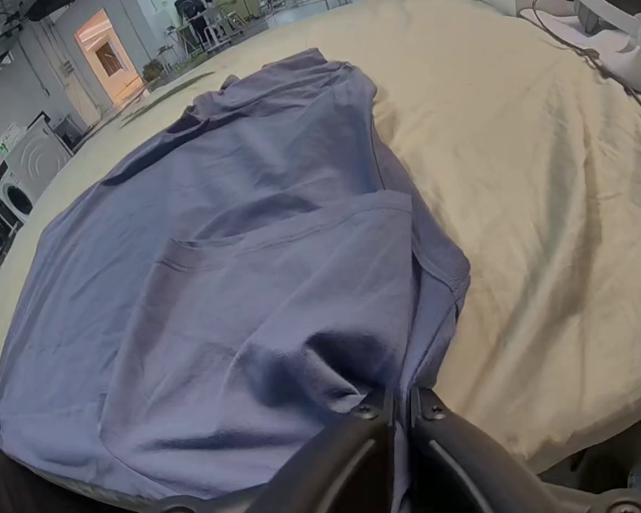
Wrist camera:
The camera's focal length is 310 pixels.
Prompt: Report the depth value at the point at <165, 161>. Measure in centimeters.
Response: approximately 37.2 cm

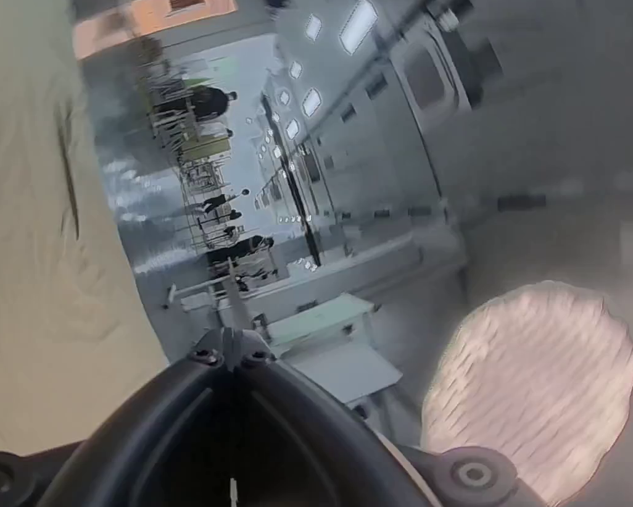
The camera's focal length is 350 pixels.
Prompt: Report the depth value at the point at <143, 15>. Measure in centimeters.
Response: approximately 559.3 cm

